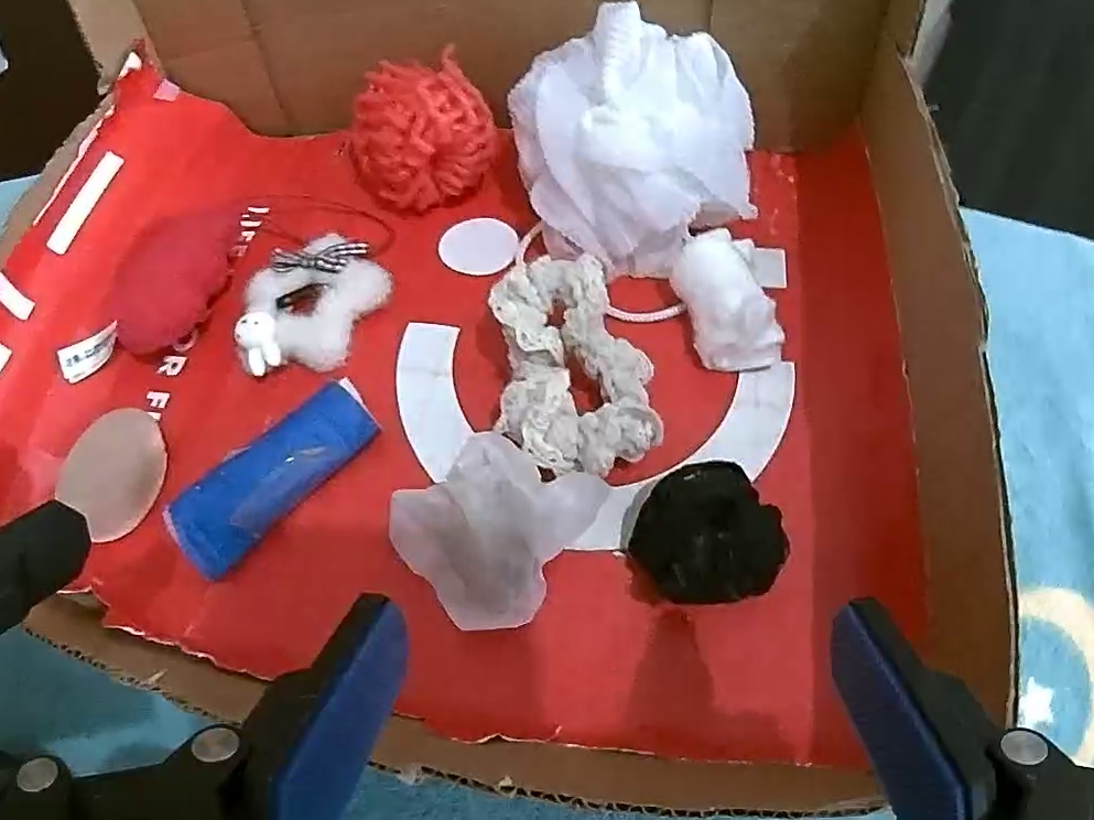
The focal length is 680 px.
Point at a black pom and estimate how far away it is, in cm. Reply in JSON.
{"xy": [710, 536], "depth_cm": 16.8}
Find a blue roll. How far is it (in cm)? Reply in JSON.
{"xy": [274, 481], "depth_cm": 19.1}
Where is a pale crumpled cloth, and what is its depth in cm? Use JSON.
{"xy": [495, 530], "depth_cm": 18.2}
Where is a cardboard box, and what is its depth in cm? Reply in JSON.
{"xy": [941, 387], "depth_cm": 16.8}
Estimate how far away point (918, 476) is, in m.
0.18
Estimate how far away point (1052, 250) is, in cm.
27.3
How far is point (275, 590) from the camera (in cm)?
19.0
